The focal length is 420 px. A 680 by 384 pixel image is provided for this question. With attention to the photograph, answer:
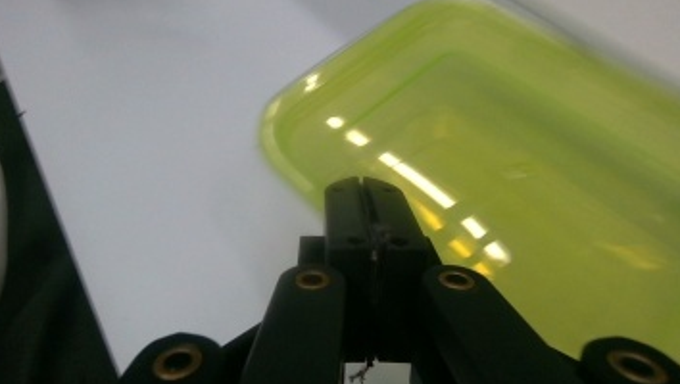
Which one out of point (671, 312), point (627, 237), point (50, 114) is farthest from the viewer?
point (50, 114)

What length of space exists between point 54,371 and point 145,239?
0.248 ft

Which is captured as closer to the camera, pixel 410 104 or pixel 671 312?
pixel 671 312

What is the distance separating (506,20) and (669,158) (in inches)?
4.16

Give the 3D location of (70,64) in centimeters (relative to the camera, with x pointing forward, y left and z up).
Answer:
(23.3, 15.7, 7.4)

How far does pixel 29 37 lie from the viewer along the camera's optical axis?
24.7cm

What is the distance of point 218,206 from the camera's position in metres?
0.181

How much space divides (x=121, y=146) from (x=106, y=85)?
0.048 m

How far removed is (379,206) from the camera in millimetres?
95

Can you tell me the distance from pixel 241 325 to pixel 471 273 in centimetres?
10.5

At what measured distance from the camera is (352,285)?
0.263ft

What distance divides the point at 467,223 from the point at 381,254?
10.1 centimetres

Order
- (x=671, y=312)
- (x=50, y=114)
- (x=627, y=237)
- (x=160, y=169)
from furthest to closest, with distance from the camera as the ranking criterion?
(x=50, y=114), (x=160, y=169), (x=627, y=237), (x=671, y=312)

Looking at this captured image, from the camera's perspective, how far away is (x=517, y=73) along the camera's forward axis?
20.9cm

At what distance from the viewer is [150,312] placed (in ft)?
0.520

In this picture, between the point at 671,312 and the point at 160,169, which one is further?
the point at 160,169

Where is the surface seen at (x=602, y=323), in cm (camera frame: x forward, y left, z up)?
(14.0, -8.6, -4.3)

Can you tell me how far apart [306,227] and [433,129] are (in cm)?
7.4

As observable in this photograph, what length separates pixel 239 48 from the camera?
0.768 feet

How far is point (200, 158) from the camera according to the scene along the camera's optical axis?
0.195 m

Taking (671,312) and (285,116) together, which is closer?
(671,312)

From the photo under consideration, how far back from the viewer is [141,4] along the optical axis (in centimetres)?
26.0

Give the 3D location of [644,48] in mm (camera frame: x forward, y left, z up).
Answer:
(199, -139, 66)
